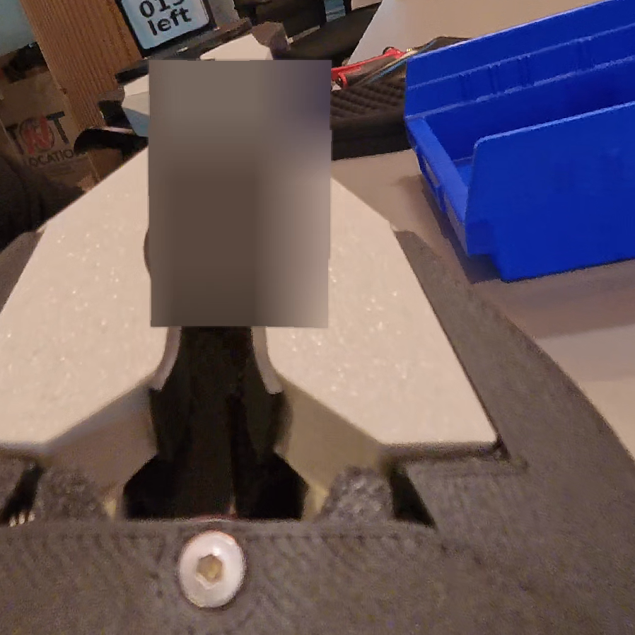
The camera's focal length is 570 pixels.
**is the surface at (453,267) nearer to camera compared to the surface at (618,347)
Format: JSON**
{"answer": false}

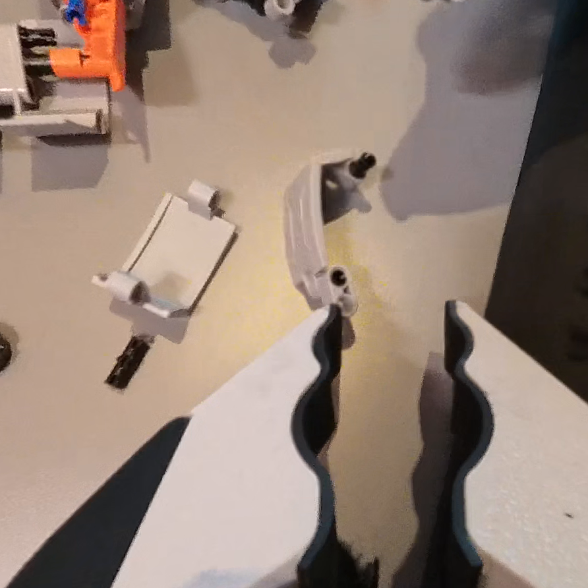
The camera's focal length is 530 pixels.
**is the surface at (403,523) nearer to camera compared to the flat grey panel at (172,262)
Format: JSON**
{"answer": true}

